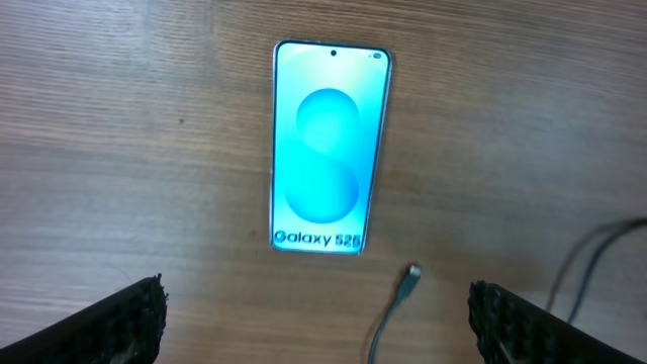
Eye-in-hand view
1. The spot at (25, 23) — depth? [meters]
0.191 meters.
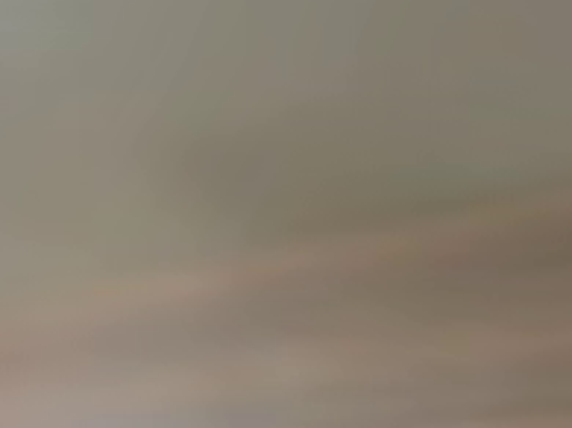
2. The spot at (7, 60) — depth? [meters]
0.717 meters.
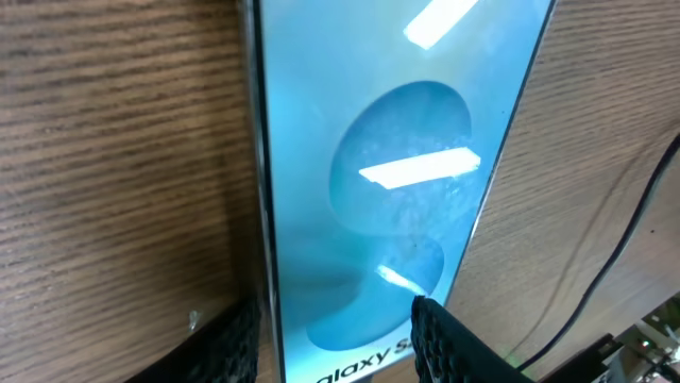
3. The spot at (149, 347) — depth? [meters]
0.087 meters.
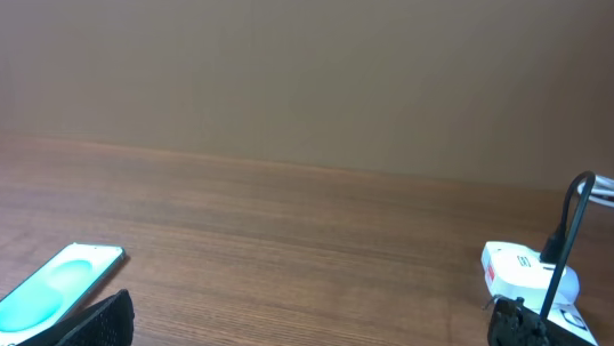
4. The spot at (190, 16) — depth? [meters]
0.586 meters.
